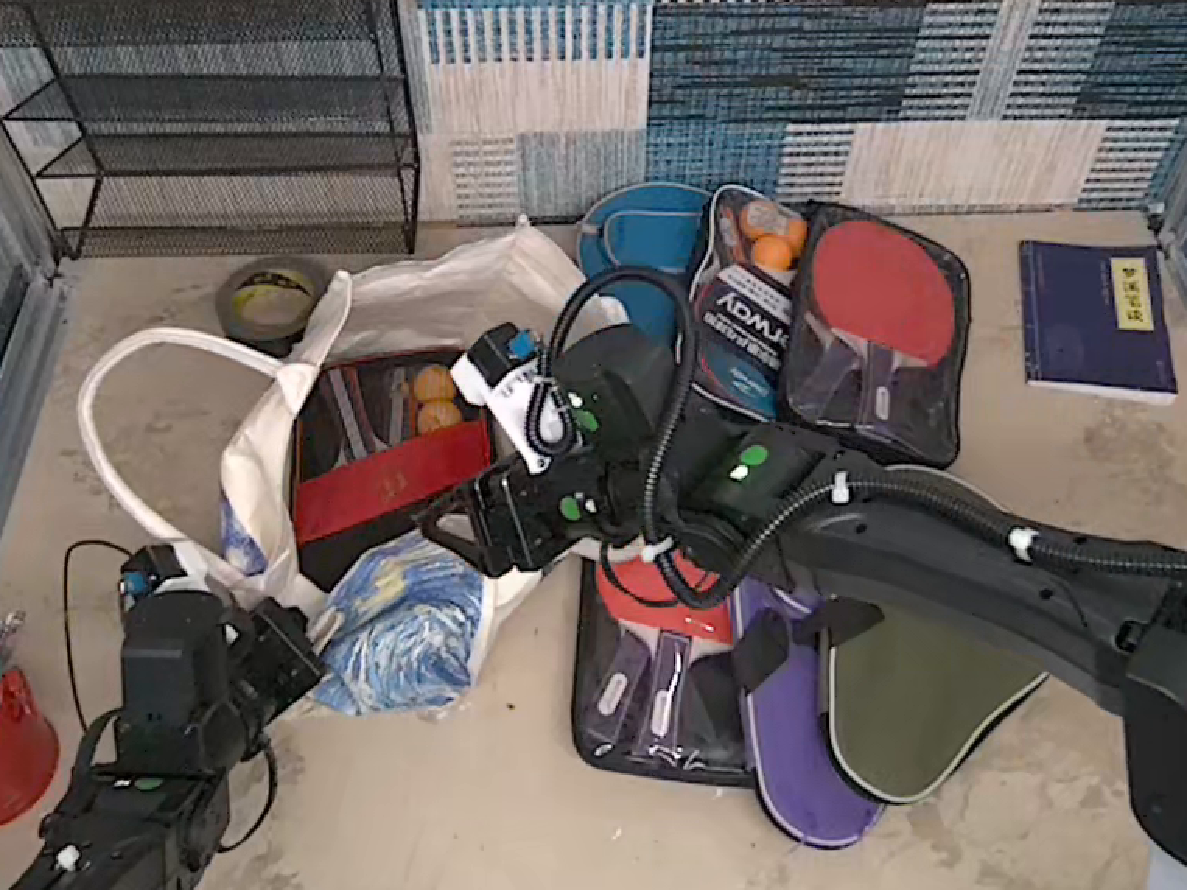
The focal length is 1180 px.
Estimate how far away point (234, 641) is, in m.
0.80
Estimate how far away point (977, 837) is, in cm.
84.8
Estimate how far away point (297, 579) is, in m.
0.91
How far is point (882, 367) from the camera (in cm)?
106.8
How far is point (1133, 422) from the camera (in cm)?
107.2
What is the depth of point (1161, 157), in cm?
121.6
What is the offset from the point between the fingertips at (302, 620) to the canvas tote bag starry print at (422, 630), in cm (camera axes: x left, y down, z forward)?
-9.9, -0.6, -5.9
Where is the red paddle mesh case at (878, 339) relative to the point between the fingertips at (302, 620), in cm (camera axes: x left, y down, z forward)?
-48.5, -21.5, 16.7
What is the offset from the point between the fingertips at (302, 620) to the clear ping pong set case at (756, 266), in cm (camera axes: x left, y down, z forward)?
-38.3, -28.5, 22.0
